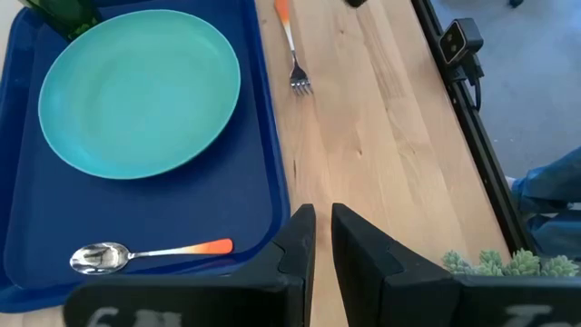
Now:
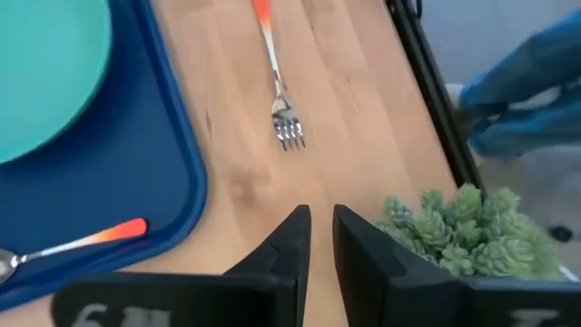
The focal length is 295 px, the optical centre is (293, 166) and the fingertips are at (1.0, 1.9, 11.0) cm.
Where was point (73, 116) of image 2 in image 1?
[200, 150]
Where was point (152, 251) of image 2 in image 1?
[232, 267]
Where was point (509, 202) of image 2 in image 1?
[567, 268]
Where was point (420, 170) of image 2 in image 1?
[476, 237]
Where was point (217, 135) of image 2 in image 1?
[300, 182]
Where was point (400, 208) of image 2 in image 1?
[460, 263]
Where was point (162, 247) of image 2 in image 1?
[240, 266]
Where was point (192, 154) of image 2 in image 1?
[280, 191]
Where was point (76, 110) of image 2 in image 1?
[205, 145]
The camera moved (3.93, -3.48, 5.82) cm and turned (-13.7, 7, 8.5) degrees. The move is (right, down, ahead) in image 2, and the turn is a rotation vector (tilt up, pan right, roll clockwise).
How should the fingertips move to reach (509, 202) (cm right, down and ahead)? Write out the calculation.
Match in image 1: (567, 268)
Lens distortion: small
Corrected for the turn = (567, 268) rotated by (13.7, -7, -8.5) degrees = (504, 155)
Disparity in y = 155 - 202 = -47 px
Pixels from centre = 155 - 166 = -11 px
Depth = (focal length × move down - pixels from centre × move ahead) / disparity = (295 × (-3.48) - (-11) × 5.82) / (-47) = (-1026.6 - (-64.02)) / (-47) = -962.58 / (-47) = 20.5 cm
Right of the camera ≈ 15.2 cm
Down from the camera ≈ 2.5 cm
From the fingertips = (right, down, depth) - fingertips = (15.2, 2.5, 20.5) - (1.0, 1.9, 11.0) = (14.2, 0.6, 9.5) cm
Is that point where the fingertips would close? no
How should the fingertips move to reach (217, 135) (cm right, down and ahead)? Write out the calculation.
Match in image 1: (300, 182)
Lens distortion: small
Corrected for the turn = (300, 182) rotated by (13.7, -7, -8.5) degrees = (261, 112)
Disparity in x = 261 - 217 = 44 px
Pixels from centre = 261 - 293 = -32 px
Depth = (focal length × move right - pixels from centre × move ahead) / disparity = (295 × 3.93 - (-32) × 5.82) / 44 = (1159.35 - (-186.24)) / 44 = 1345.59 / 44 = 30.6 cm
Right of the camera = (x - centre x) × depth / focal length = (217 - 293) × 30.6 / 295 = -7.9 cm
Down from the camera = (y - centre y) × depth / focal length = (135 - 166) × 30.6 / 295 = -3.2 cm
From the fingertips = (right, down, depth) - fingertips = (-7.9, -3.2, 30.6) - (1.0, 1.9, 11.0) = (-8.9, -5.1, 19.6) cm
Is that point where the fingertips would close? no
